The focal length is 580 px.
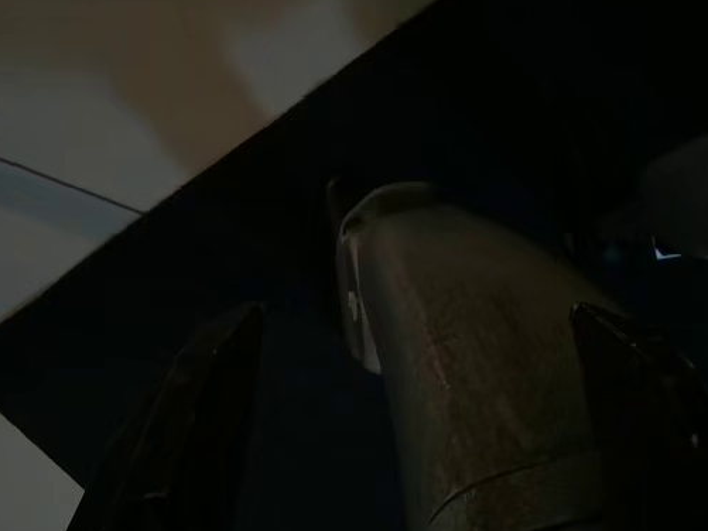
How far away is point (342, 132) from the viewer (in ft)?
2.06

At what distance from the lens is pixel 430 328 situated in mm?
144

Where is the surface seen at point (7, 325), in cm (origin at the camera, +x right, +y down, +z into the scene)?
(-36.0, 6.3, 61.8)

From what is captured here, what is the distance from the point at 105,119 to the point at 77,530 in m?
0.58

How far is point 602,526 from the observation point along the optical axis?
0.09 meters

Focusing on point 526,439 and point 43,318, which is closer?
point 526,439

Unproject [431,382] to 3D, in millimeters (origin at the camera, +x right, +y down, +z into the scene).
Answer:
(18, 27, 132)

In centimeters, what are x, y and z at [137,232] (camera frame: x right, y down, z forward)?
(-22.6, -3.5, 61.4)

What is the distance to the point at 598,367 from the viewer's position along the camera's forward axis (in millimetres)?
96

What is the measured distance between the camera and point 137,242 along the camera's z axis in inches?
24.39

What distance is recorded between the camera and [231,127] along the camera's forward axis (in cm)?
59.8

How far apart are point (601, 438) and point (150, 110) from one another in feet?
1.88

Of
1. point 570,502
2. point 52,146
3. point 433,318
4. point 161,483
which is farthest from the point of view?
point 52,146

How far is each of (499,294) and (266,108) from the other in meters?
0.50

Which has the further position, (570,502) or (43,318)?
(43,318)

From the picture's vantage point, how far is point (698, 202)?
0.39 m

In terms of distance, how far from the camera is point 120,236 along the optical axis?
61.1 centimetres

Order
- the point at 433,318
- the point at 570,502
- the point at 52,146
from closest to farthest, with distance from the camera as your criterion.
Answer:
the point at 570,502 < the point at 433,318 < the point at 52,146

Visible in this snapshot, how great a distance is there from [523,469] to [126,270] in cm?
58.9

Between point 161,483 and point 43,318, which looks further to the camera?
point 43,318

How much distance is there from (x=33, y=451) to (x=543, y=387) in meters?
0.66

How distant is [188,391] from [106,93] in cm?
56.8

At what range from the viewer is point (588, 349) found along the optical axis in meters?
0.10
